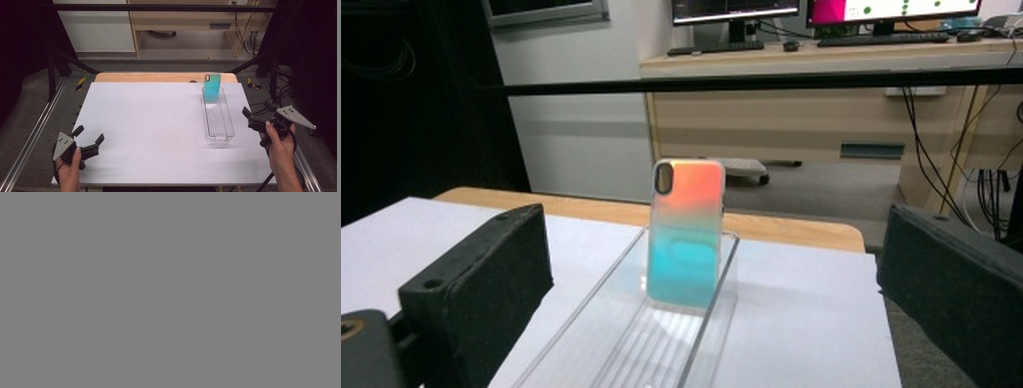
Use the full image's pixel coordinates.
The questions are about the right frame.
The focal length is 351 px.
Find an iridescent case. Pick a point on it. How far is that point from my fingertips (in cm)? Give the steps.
Where the fingertips would meet: at (709, 213), depth ≈ 11.2 cm
Iridescent case: at (687, 235), depth ≈ 34.3 cm
Ahead = object depth - fingertip depth = 34.3 - 11.2 = 23.1 cm
Right of the fingertips ≈ -0.3 cm
Down from the fingertips ≈ 3.4 cm
Total distance = √(ahead² + right² + down²) = √(23.1² + (-0.3)² + 3.4²) = 23.4 cm
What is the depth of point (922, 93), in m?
1.179
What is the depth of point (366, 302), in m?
0.402
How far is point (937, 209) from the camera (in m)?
1.354
